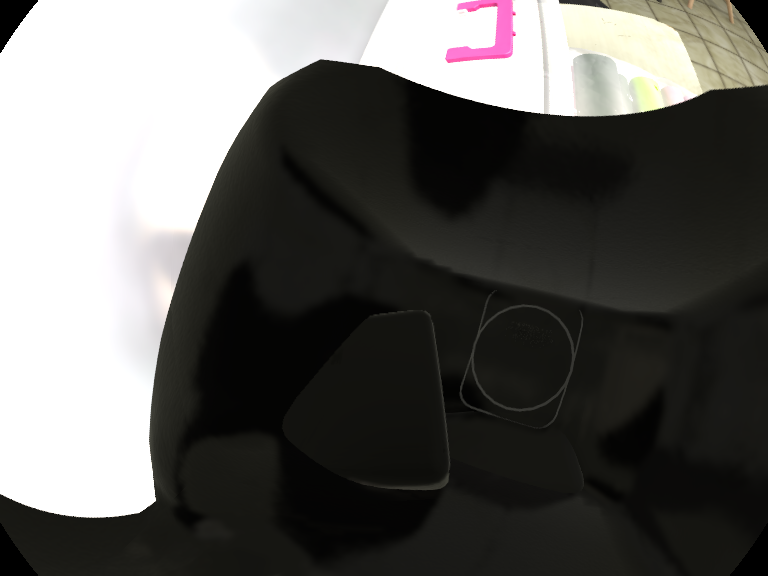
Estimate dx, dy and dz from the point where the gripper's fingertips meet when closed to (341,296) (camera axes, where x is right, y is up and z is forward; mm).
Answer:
(-12, -18, -108)

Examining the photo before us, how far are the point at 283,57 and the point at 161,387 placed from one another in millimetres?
237

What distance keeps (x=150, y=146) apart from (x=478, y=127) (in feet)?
0.60

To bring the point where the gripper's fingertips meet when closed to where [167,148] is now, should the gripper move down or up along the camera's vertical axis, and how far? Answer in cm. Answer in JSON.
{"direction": "up", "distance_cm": 6.8}

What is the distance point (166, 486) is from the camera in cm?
1.2

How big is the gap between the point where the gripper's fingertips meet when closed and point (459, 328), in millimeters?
99

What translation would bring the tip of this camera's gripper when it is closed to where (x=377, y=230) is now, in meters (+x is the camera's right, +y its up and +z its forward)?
(-0.006, -0.006, -0.108)

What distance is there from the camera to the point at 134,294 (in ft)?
0.39

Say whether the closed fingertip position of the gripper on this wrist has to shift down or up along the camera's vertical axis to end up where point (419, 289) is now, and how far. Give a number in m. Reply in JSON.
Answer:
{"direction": "down", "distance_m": 0.017}

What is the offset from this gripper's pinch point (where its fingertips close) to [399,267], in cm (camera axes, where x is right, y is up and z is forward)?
(-0.1, -1.2, -9.6)

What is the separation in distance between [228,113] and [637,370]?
0.23m

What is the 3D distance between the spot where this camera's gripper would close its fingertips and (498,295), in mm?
101

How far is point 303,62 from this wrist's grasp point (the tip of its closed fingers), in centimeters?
18.3

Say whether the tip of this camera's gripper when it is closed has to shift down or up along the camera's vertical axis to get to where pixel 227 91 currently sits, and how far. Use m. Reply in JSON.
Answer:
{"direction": "up", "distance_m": 0.116}

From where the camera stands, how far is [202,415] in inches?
1.00

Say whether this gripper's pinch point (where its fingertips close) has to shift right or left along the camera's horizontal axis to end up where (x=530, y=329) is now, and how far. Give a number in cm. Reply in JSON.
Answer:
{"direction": "right", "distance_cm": 3.0}

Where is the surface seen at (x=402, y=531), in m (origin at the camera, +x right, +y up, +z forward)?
(0.002, -0.029, 0.023)

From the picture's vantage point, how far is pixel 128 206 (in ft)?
0.34

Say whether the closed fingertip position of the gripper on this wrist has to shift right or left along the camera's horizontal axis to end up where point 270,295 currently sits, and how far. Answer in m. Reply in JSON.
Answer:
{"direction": "left", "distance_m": 0.020}

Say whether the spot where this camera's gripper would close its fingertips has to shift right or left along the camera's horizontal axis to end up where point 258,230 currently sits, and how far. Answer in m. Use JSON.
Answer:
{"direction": "left", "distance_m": 0.020}
